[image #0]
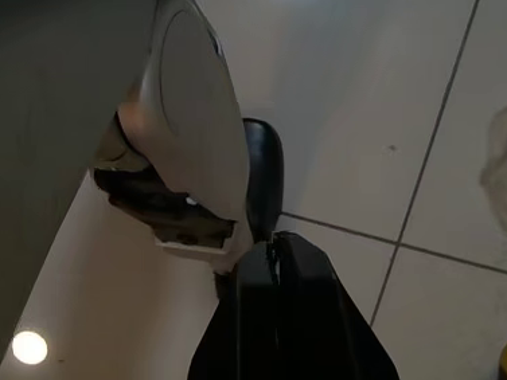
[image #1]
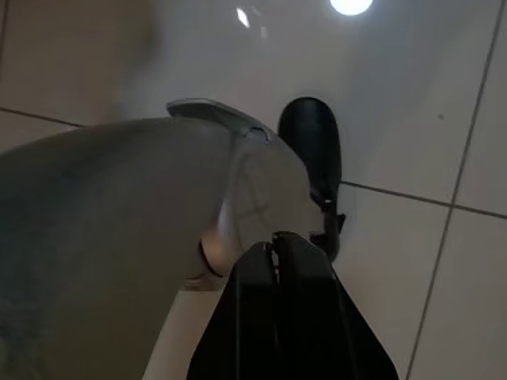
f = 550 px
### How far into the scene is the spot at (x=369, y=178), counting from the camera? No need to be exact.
63 centimeters.

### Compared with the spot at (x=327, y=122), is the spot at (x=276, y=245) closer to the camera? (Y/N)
Y

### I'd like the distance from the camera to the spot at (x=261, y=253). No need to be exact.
10 centimeters from the camera.

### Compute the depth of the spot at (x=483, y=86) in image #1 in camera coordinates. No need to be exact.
That's 59 centimeters.

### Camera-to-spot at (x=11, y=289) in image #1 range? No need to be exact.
It's about 12 centimeters away.

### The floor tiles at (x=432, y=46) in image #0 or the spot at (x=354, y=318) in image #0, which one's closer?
The spot at (x=354, y=318) in image #0 is nearer.

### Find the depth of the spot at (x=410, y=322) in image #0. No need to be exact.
59 centimeters from the camera.

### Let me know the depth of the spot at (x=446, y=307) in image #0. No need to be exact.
The camera is 59 centimeters from the spot at (x=446, y=307) in image #0.

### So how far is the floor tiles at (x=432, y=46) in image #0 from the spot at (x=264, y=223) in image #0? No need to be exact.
About 24 centimeters, straight-line.

